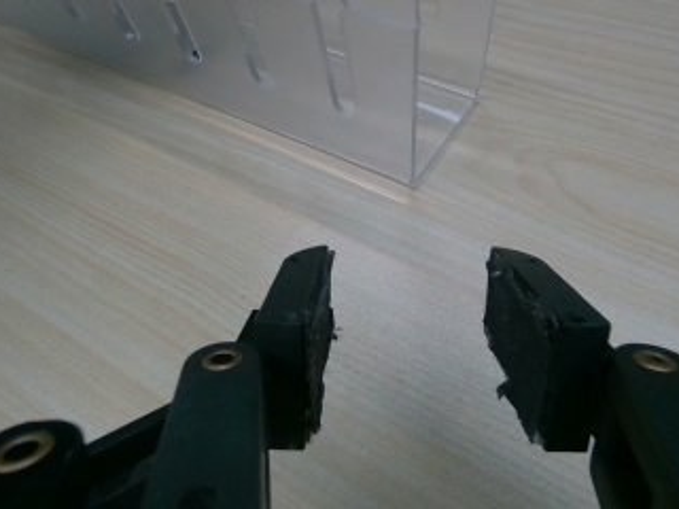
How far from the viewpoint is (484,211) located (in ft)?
0.568

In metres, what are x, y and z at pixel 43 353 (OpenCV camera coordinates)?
(-0.099, 0.033, 0.160)

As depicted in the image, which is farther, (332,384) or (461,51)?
(461,51)

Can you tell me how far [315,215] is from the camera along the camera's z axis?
0.593 ft

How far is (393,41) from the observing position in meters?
0.132

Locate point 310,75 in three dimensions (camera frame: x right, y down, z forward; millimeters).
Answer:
(-10, -64, 165)

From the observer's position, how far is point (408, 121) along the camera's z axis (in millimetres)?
155

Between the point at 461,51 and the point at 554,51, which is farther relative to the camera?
the point at 554,51

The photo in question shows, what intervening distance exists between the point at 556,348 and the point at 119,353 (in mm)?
139

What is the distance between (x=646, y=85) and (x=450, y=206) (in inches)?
4.65

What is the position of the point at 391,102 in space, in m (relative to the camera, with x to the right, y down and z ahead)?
(0.017, -0.050, 0.152)

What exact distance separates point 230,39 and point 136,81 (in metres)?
0.094

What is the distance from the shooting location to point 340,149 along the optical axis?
0.191 metres

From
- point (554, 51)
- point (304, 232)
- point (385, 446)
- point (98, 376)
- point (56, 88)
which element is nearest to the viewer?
point (385, 446)

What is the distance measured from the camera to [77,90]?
0.801ft

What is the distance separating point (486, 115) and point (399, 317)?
0.107 metres

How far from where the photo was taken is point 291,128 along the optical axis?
19.9cm

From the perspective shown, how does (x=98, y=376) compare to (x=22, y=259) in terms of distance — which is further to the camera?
(x=22, y=259)

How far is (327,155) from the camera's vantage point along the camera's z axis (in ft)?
0.650

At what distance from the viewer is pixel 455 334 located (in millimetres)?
147

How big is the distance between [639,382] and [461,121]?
161 mm

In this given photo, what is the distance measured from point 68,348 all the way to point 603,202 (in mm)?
198

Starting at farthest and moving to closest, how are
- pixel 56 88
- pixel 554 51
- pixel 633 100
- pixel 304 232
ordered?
pixel 56 88 > pixel 554 51 > pixel 633 100 > pixel 304 232
